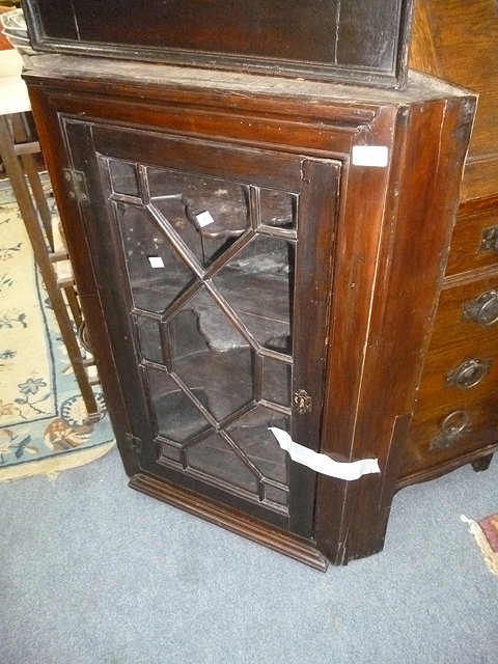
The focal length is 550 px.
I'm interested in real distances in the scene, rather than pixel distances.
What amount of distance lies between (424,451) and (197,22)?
2.90ft

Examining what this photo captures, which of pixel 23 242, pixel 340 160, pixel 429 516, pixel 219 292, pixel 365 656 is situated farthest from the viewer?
pixel 23 242

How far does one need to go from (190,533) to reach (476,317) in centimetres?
78

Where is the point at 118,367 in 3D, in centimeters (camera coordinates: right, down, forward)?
(-26, 7, 109)

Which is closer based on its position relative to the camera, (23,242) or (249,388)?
(249,388)

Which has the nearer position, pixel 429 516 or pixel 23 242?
pixel 429 516

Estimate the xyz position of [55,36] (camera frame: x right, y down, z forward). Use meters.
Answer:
(-0.30, -0.45, 0.84)

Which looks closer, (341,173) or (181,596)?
(341,173)

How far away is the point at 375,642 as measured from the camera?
1.06 meters

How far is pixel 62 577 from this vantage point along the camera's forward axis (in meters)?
1.18

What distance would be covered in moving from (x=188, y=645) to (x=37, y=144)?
3.42 ft

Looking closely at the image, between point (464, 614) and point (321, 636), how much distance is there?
0.95 feet

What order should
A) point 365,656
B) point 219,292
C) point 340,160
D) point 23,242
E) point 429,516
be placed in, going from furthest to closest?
1. point 23,242
2. point 429,516
3. point 365,656
4. point 219,292
5. point 340,160

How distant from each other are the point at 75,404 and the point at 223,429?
684mm

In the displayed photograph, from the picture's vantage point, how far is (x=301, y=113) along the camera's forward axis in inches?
24.9

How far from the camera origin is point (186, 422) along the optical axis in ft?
3.77

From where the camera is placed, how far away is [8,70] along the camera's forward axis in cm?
107

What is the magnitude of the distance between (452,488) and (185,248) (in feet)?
2.94

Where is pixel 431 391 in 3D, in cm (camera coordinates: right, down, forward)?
(34, 11, 103)

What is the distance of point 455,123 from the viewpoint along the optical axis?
0.64 meters

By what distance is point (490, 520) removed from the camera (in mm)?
1251

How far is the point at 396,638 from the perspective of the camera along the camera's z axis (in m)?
1.07

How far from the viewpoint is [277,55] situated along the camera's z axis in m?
0.67
